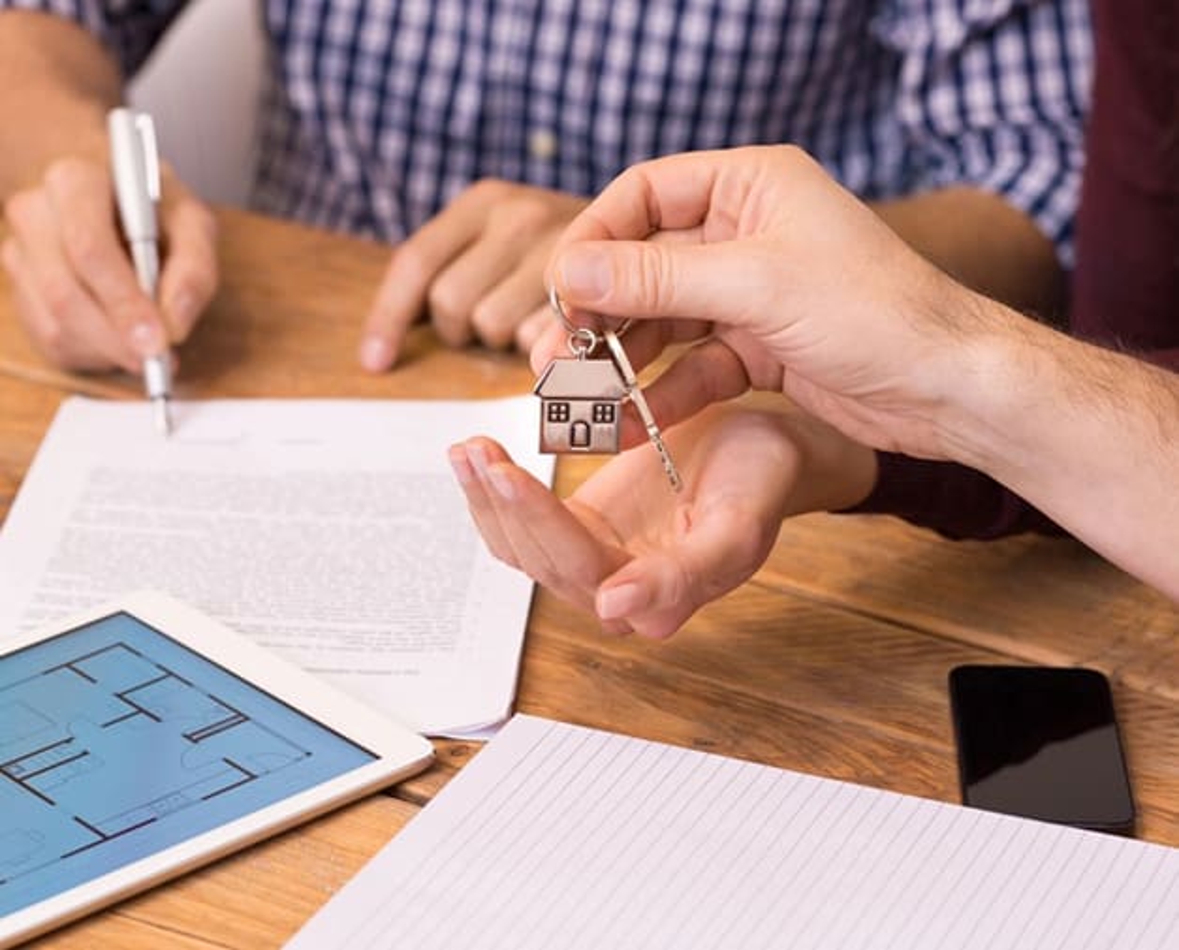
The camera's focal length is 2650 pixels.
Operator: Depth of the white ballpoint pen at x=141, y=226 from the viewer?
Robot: 44.1 inches
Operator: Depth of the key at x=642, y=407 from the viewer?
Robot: 35.1 inches
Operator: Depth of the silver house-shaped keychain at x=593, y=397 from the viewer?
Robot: 34.8 inches
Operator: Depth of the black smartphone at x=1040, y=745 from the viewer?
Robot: 33.6 inches
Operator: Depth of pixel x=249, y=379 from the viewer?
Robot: 43.6 inches
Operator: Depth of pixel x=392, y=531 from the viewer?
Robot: 38.1 inches
